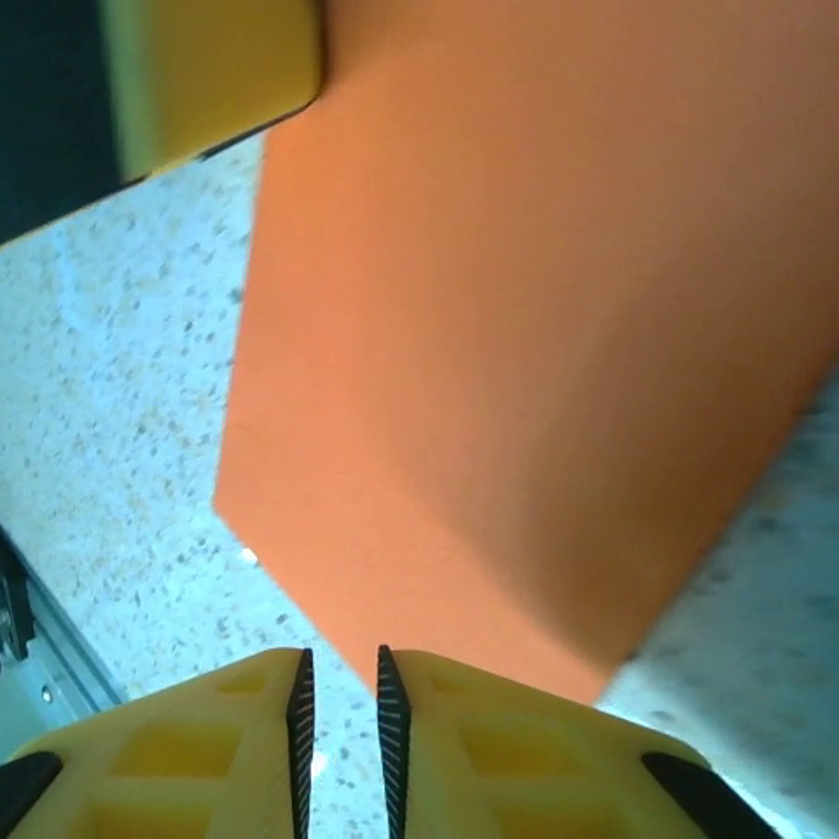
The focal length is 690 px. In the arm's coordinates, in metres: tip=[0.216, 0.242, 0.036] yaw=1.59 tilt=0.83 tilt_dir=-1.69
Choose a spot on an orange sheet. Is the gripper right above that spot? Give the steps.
Orange sheet: at (572, 245)
Spot straight below the gripper: (485, 590)
Gap right in the image ≈ 0.009 m
Gap up in the image ≈ 0.056 m
Image right, in the arm's axes = (cos(yaw), sin(yaw)) = (cos(1.59), sin(1.59)) = (-0.019, 1.000)
Image up, in the arm's axes = (-sin(yaw), cos(yaw)) = (-1.000, -0.019)
Move = gap right × image right + gap up × image up = 0.009 × (-0.019, 1.000) + 0.056 × (-1.000, -0.019) = (-0.056, 0.008) m
Target = tip + move = (0.216, 0.242) + (-0.056, 0.008) = (0.160, 0.250) m
Length of the move = √((-0.056)² + 0.008²) = 0.057 m
Lined up (within 0.02 m)? 0.057 ≥ 0.02, so no
